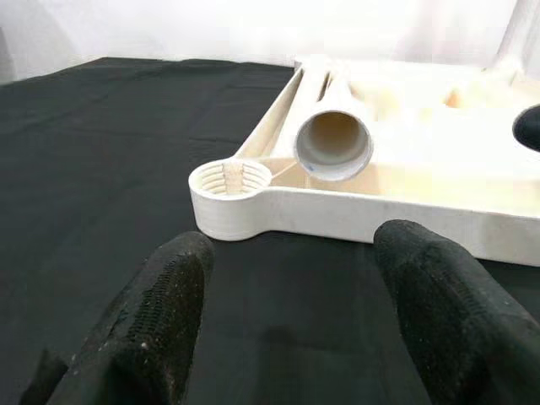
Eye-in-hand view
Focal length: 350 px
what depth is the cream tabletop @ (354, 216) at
The distance from the camera to the cream tabletop @ (354, 216) is 22.4 centimeters.
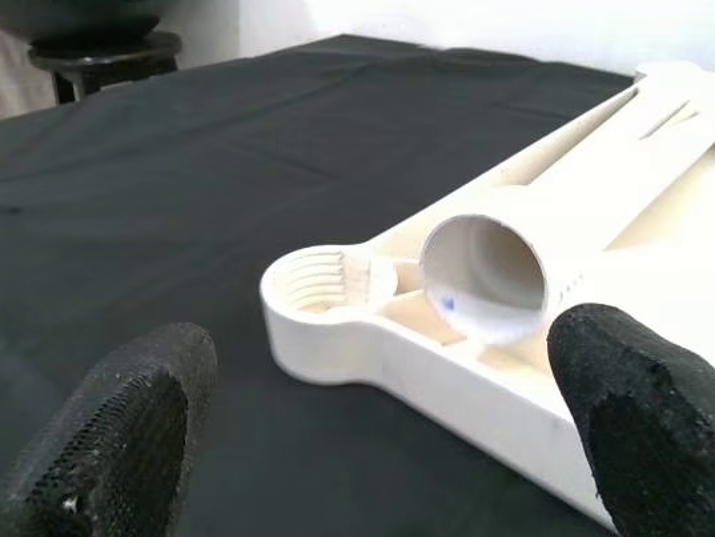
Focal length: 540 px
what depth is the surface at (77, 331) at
The distance from the camera to the surface at (77, 331) is 24.3 centimeters.
